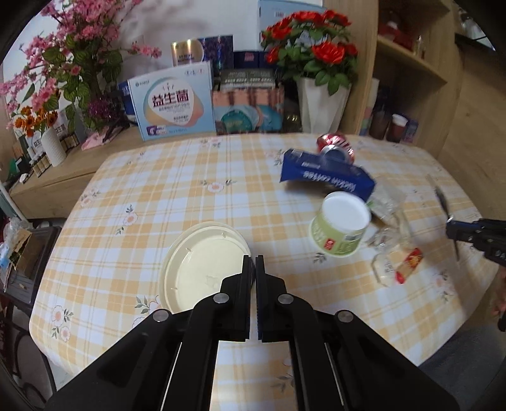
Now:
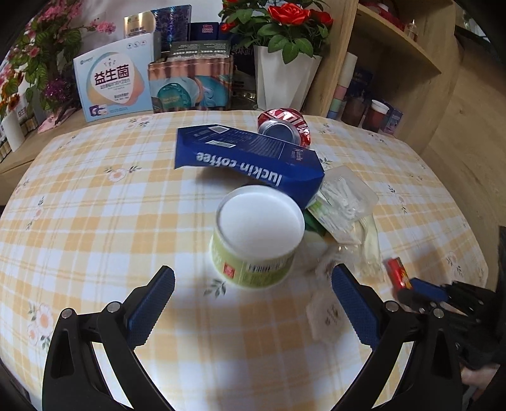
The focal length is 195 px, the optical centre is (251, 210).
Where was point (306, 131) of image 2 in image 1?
[350, 151]
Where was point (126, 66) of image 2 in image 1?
[186, 91]
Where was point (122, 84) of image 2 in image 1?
[182, 107]
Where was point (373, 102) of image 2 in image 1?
[394, 116]
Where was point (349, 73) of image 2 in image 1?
[373, 95]
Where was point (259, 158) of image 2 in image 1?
[340, 175]
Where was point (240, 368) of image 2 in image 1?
[343, 307]
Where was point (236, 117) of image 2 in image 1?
[293, 139]
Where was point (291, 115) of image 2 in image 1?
[339, 139]
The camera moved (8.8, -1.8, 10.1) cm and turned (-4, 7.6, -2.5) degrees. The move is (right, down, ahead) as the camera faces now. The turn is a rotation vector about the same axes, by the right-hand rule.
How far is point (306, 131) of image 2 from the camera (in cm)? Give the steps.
Same point in image 1: (350, 151)
Lens distortion: too large to triangulate
Depth by eye: about 31.6 cm
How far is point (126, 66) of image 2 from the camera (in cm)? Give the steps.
Same point in image 1: (186, 91)
Lens distortion: too large to triangulate
Depth by eye: about 32.5 cm
